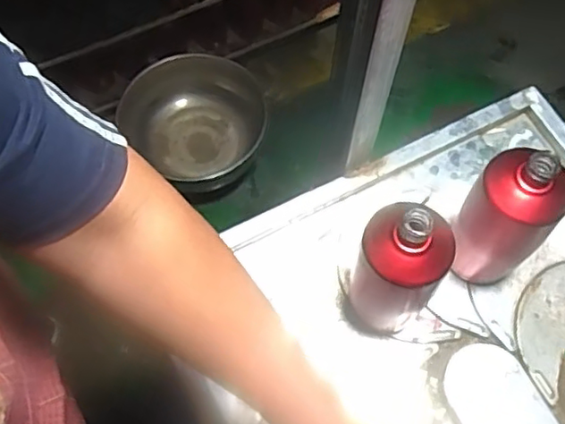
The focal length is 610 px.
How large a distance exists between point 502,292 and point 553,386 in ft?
0.36

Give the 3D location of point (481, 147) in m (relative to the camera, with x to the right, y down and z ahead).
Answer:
(0.253, -0.082, 0.769)

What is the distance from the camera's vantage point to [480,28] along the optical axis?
1728 mm

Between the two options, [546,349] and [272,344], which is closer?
[272,344]

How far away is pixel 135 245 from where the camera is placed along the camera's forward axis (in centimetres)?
36.9

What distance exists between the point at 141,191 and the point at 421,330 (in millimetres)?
397

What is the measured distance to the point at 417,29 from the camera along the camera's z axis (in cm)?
169.4

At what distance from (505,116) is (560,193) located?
0.880ft

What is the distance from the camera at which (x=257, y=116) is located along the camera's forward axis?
143.2 centimetres

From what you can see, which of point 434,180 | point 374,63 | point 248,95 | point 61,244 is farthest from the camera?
point 248,95

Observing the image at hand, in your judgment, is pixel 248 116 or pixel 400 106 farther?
pixel 400 106

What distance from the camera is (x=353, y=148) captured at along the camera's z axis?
687 mm

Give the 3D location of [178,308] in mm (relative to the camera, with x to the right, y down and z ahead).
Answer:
(-65, 60, 381)

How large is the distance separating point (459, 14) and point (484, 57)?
14.2 centimetres

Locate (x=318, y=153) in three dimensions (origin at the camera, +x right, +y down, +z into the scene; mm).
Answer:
(91, -148, 1532)

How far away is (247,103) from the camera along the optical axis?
4.690 feet

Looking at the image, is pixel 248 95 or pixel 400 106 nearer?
pixel 248 95

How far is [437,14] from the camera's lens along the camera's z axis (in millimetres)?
1700

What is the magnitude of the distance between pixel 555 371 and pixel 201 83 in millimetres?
1046

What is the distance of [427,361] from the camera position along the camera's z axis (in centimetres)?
65.6

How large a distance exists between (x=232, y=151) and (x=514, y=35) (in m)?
0.91

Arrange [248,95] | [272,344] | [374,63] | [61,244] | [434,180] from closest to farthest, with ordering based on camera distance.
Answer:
[61,244] < [272,344] < [374,63] < [434,180] < [248,95]

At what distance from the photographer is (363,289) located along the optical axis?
0.63m
